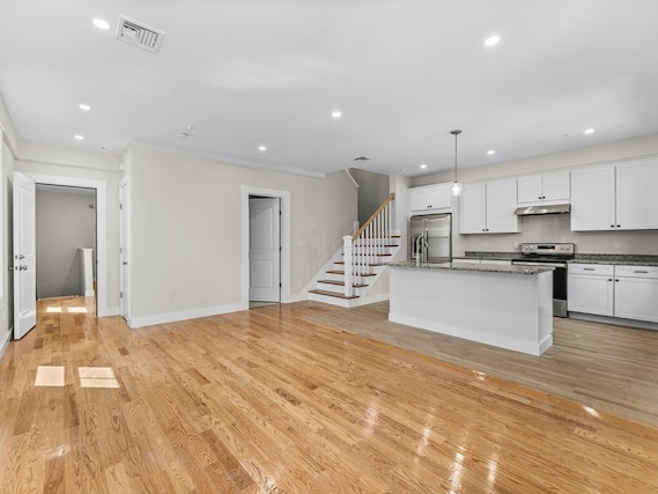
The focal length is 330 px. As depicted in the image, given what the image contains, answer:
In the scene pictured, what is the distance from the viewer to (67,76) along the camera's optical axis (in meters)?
2.80

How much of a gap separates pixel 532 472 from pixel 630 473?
1.65 feet

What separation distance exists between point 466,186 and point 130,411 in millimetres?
6251

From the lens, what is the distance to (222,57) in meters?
2.54

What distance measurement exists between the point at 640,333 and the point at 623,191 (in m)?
1.97

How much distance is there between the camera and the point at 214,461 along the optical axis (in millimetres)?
1807

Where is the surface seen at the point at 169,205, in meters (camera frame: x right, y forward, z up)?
(-2.38, 4.83, 0.62)

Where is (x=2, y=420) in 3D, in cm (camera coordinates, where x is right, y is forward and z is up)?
(-220, 216, -117)

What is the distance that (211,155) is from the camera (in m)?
5.18

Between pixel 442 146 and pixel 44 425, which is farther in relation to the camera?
pixel 442 146

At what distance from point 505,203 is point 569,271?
1.53m

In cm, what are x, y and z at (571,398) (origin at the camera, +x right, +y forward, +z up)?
(182, 253, -114)

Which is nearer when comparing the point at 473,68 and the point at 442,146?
the point at 473,68

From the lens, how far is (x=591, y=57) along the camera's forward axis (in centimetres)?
265

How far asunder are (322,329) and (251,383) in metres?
1.79

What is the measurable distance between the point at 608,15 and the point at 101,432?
4.20m

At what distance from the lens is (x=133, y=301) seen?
14.7 feet

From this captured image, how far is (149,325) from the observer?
4.57 metres

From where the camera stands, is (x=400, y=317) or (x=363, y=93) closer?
(x=363, y=93)

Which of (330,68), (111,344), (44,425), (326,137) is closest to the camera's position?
(44,425)

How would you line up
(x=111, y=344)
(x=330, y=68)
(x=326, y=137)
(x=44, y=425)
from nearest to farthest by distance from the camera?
1. (x=44, y=425)
2. (x=330, y=68)
3. (x=111, y=344)
4. (x=326, y=137)

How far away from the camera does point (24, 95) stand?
313 cm

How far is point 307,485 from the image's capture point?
1640mm
